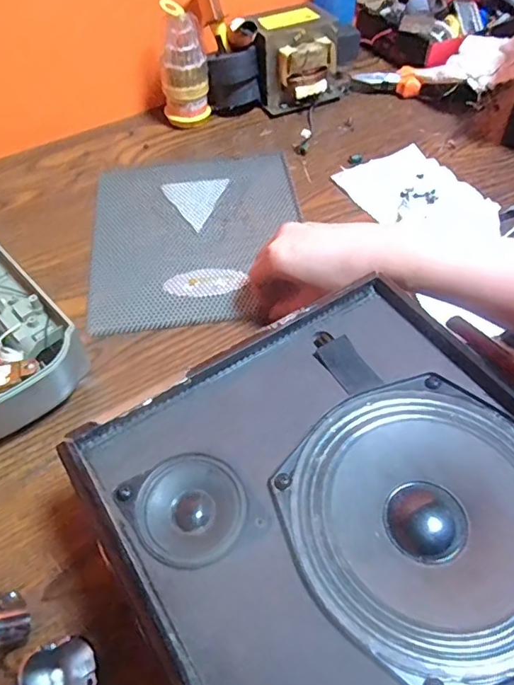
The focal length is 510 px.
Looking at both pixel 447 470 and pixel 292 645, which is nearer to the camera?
pixel 292 645

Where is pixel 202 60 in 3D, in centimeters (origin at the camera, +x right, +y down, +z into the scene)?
(-5.6, -28.9, 52.3)

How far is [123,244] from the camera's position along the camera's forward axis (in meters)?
0.46

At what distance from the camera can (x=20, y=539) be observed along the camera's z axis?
12.33 inches

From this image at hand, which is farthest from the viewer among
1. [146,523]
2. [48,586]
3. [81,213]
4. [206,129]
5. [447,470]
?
[206,129]

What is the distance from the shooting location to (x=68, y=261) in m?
0.45

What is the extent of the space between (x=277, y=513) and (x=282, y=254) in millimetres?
179

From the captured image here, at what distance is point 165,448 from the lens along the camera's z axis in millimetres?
251

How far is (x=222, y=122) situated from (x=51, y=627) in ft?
1.64

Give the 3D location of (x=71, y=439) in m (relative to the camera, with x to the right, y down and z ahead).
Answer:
(-0.089, 0.047, 0.244)

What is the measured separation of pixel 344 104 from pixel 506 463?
477 mm

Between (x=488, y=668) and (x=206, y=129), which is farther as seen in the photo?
(x=206, y=129)

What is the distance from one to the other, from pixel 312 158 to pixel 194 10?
210mm

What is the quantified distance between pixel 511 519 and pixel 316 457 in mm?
93

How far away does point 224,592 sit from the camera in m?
0.21

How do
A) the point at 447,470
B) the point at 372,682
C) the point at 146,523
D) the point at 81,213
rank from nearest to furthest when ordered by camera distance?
the point at 372,682, the point at 146,523, the point at 447,470, the point at 81,213

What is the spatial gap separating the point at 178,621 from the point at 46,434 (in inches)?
7.51

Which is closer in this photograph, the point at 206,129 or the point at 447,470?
the point at 447,470

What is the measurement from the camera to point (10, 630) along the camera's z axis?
10.70 inches

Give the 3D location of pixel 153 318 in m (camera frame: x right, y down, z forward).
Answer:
(-0.083, -0.019, 0.411)

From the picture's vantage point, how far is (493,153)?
20.86 inches

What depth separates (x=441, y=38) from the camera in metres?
0.60

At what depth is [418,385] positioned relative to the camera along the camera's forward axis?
0.887 feet
